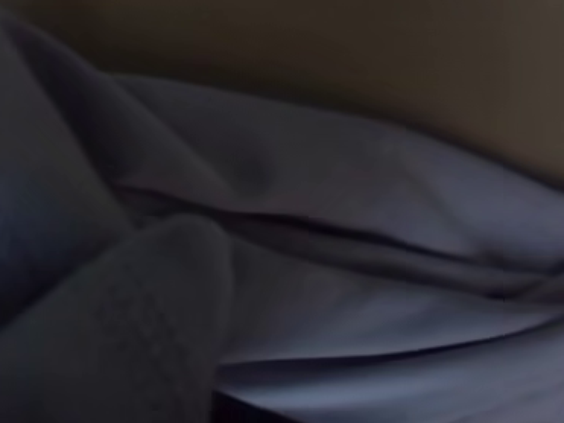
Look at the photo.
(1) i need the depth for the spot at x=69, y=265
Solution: Around 79 mm.
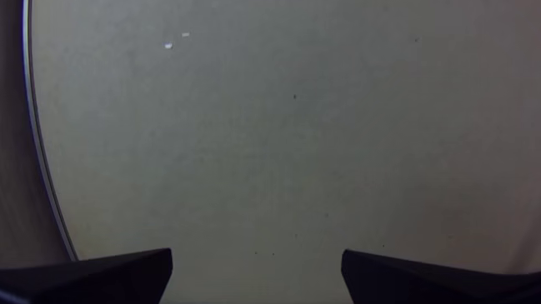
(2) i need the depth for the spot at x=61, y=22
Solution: Around 376 mm.
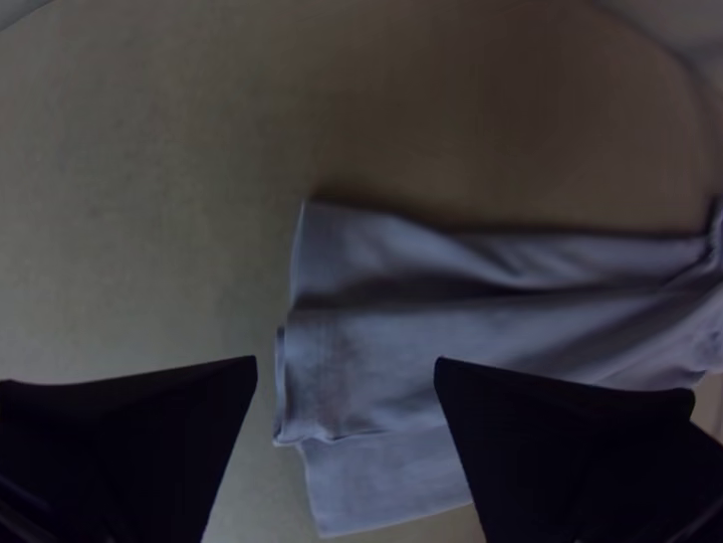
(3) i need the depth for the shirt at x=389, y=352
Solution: Around 162 mm.
